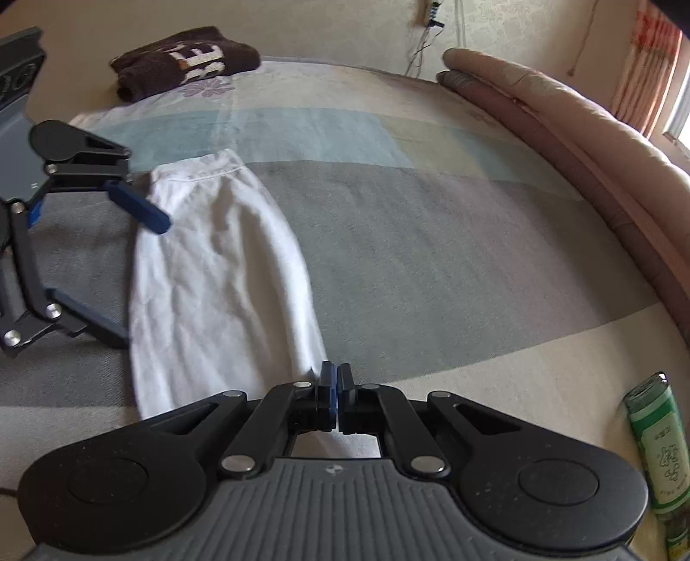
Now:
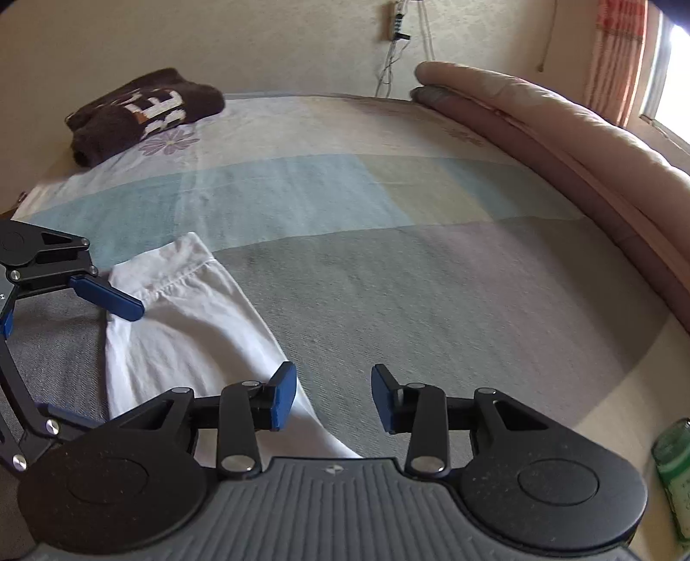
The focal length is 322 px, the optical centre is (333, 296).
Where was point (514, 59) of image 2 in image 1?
[545, 60]
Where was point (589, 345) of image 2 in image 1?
[565, 289]
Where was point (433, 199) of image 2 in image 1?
[437, 155]
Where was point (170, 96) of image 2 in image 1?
[212, 49]
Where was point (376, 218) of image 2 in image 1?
[383, 158]
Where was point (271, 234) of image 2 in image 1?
[292, 157]
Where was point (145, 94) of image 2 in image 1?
[189, 45]
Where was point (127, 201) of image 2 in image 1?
[168, 126]
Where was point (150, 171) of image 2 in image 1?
[189, 107]
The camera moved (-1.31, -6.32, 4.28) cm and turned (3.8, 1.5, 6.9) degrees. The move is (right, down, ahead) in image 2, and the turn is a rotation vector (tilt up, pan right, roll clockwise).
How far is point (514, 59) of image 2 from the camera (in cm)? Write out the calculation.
Same point in image 1: (545, 60)
Lens distortion: too large to triangulate
Depth by eye ≈ 133.4 cm
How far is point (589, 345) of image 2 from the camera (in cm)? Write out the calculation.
Same point in image 1: (565, 289)
Lens distortion: too large to triangulate
Depth by eye ≈ 22.6 cm
